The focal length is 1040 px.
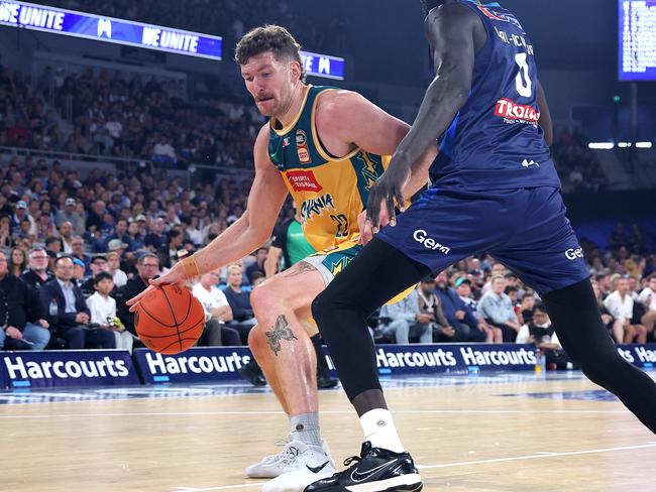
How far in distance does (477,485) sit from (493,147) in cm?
139

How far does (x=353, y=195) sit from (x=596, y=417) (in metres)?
3.55

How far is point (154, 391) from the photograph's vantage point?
1091 centimetres

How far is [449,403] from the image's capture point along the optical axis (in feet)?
30.6

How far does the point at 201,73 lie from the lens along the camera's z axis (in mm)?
28469

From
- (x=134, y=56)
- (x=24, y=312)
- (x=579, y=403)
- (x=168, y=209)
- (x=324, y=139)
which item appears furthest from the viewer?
(x=134, y=56)

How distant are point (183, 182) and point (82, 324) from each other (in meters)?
12.0

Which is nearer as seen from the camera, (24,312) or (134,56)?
(24,312)

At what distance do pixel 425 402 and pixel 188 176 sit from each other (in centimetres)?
1532

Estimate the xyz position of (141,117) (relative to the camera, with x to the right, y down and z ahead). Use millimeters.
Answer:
(-4390, -3034, 24500)

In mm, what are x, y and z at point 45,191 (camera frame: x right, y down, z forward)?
(-4899, -955, 18047)

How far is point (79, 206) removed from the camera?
17.7 metres

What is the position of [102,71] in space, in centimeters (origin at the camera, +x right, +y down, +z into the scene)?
(-552, -429, 2545)

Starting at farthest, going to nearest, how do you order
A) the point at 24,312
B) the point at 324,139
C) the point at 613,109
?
the point at 613,109 → the point at 24,312 → the point at 324,139

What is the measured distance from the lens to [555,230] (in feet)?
13.0

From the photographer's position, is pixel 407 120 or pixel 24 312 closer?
pixel 24 312

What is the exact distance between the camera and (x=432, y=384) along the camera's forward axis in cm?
1225

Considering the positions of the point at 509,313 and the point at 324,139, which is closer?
the point at 324,139

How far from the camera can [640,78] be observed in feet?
85.4

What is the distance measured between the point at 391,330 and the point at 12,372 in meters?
5.51

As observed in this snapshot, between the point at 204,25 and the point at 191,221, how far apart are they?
957 centimetres

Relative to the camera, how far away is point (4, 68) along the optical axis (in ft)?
75.3

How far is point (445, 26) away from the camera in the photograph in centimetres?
372
